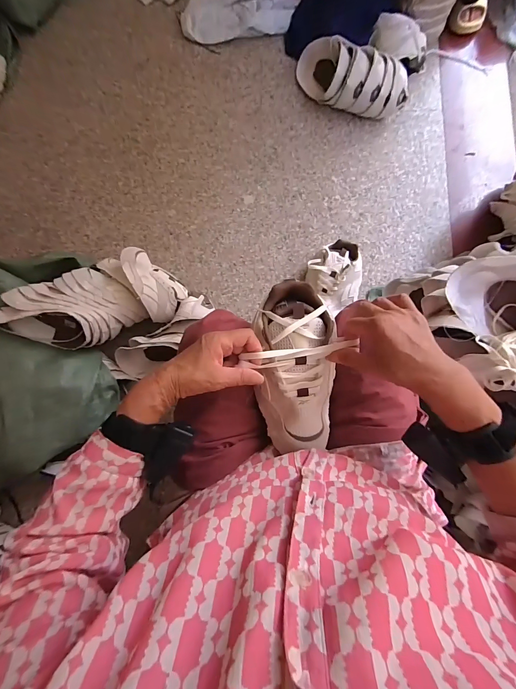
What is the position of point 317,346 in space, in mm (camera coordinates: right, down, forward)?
(79, 2, 381)

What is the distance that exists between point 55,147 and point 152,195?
383 mm

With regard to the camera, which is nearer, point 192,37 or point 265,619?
point 265,619

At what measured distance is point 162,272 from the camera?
77.3cm

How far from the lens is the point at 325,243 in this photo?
0.897 metres

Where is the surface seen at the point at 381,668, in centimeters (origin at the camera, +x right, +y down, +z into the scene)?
(6.4, 16.7, 14.9)

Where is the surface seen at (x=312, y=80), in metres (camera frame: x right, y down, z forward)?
(0.181, -0.871, 0.949)

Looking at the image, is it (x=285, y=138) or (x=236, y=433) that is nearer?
(x=236, y=433)

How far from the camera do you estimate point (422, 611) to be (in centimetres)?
17.7

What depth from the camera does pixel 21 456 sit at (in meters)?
0.660

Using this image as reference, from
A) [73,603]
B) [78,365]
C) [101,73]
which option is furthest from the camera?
[101,73]

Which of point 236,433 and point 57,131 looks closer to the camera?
point 236,433

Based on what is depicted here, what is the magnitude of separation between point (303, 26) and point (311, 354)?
121.3 cm

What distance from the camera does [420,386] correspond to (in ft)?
0.977

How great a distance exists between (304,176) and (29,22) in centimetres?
114.8

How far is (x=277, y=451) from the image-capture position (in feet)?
1.328

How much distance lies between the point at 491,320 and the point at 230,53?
3.951 ft

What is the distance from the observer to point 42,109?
39.20 inches

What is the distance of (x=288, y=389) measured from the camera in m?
0.382

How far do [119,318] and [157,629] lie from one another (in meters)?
0.698

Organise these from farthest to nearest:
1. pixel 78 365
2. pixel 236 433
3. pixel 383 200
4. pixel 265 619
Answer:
pixel 383 200, pixel 78 365, pixel 236 433, pixel 265 619

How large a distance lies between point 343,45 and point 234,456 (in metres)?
1.175

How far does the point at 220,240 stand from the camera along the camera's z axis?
0.912m
